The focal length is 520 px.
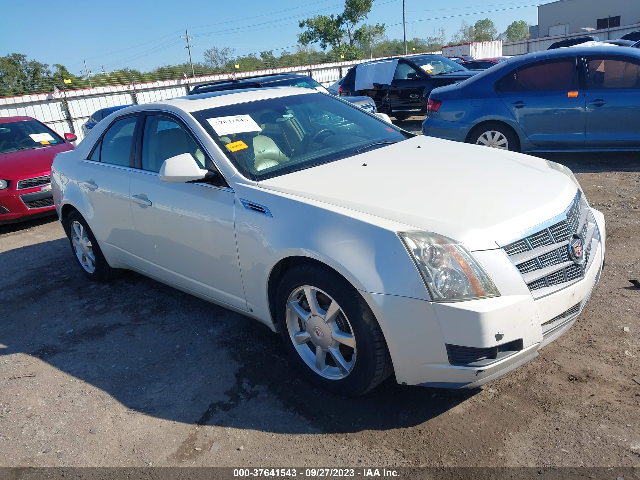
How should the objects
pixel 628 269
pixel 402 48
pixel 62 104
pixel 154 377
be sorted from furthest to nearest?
pixel 402 48 → pixel 62 104 → pixel 628 269 → pixel 154 377

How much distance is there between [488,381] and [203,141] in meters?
2.29

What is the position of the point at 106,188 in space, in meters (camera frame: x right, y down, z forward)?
(-1.79, -0.43, 4.34)

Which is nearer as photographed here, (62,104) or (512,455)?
(512,455)

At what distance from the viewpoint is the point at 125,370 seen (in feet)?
11.7

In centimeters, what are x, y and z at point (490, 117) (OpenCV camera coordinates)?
(244, -175, 738)

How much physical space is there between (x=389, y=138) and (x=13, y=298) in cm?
397

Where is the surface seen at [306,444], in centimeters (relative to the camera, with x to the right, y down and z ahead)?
(-7, 105, 264)

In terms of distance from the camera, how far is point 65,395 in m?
3.37

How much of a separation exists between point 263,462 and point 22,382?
206cm

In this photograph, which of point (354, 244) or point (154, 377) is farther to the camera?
point (154, 377)

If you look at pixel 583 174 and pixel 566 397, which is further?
pixel 583 174

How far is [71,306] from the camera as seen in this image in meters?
4.72

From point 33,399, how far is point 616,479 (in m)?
3.34

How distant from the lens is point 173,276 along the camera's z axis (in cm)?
390

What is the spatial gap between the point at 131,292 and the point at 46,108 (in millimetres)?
16344

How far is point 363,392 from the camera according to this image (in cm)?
278

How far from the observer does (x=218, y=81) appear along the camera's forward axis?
11.5 meters

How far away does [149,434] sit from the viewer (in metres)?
2.88

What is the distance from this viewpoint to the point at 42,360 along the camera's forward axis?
3842 millimetres

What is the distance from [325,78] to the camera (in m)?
25.7

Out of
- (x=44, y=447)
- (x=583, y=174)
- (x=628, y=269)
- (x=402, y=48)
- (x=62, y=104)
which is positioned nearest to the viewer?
(x=44, y=447)

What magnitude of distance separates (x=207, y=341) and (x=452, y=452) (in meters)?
1.99
